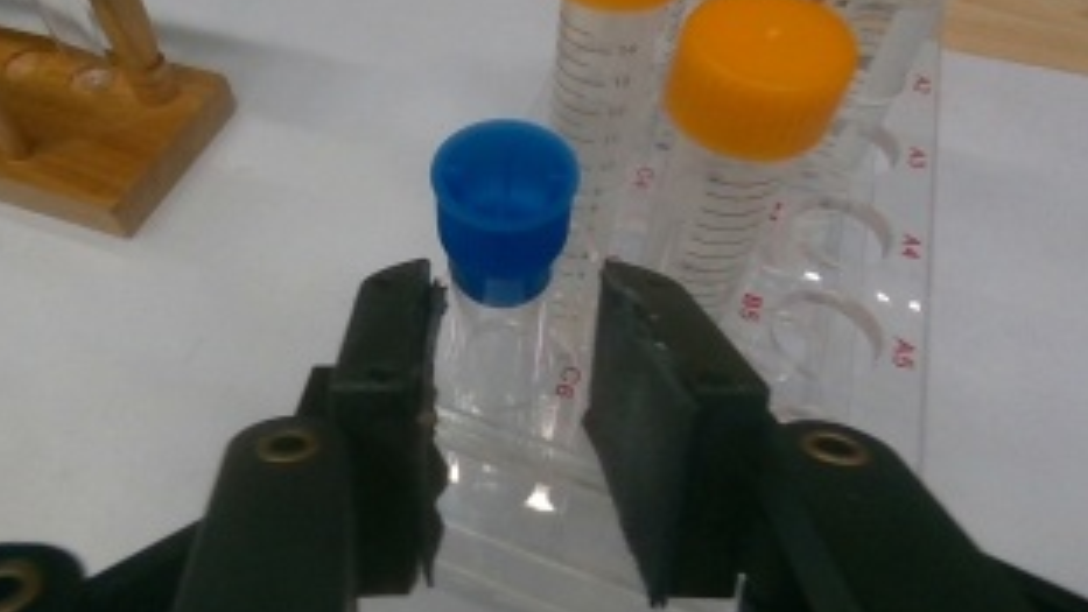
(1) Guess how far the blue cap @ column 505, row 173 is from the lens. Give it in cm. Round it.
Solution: approx. 7 centimeters
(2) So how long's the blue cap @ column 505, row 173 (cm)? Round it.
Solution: approx. 2 centimeters
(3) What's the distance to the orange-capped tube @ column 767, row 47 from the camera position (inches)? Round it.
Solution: approx. 4 inches
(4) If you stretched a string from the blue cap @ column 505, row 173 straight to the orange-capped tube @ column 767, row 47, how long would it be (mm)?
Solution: approx. 41 millimeters
